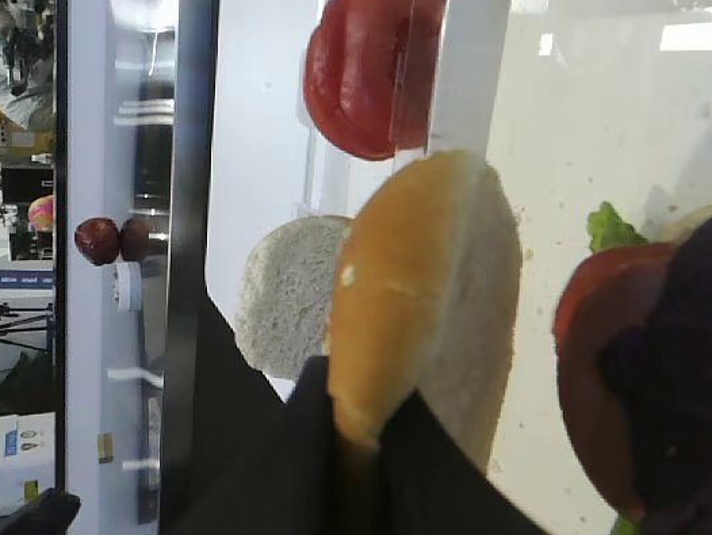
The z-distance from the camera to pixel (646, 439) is 4.0 in.
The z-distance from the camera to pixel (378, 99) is 11.2 in.
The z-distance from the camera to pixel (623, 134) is 8.2 in.
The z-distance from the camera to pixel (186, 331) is 32.1 in.
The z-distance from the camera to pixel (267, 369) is 12.2 in.
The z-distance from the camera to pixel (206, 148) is 29.1 in.
